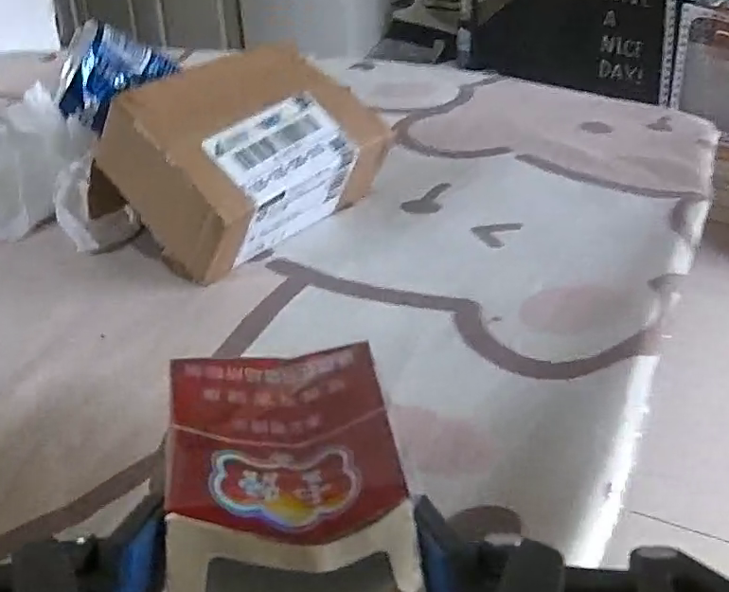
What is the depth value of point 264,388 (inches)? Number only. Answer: 5.6
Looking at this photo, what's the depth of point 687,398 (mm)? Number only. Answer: 1337
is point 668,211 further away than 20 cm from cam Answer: Yep.
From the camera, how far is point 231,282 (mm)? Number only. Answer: 327
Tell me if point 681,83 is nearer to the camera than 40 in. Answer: Nope.
